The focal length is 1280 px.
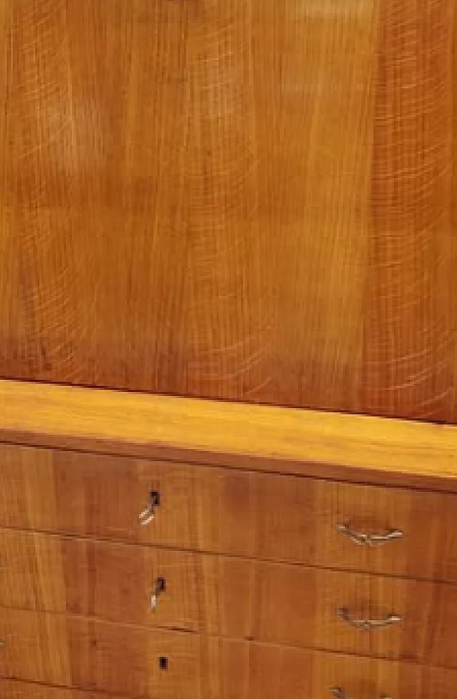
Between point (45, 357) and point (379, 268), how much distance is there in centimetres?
43

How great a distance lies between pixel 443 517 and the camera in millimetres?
1466

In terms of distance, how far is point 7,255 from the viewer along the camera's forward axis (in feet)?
4.96

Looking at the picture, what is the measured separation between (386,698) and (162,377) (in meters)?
0.47

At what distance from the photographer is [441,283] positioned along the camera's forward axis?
4.69 feet

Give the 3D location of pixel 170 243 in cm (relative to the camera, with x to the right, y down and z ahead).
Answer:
(-7, -12, 147)

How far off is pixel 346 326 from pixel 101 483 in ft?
1.14

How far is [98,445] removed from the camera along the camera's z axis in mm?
1507

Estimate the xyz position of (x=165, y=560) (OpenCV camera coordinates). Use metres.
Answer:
(-0.08, 0.25, 1.58)

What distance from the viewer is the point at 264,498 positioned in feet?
4.93

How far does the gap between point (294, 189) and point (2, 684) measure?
79cm

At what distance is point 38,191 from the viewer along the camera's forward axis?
147 centimetres

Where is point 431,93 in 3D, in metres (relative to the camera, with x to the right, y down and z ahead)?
(0.21, -0.27, 1.34)

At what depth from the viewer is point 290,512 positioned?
59.3 inches

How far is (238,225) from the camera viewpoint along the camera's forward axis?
1.44 meters

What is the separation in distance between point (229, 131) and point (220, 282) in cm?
18

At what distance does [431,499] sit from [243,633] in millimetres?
314

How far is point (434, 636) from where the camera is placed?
1.55m
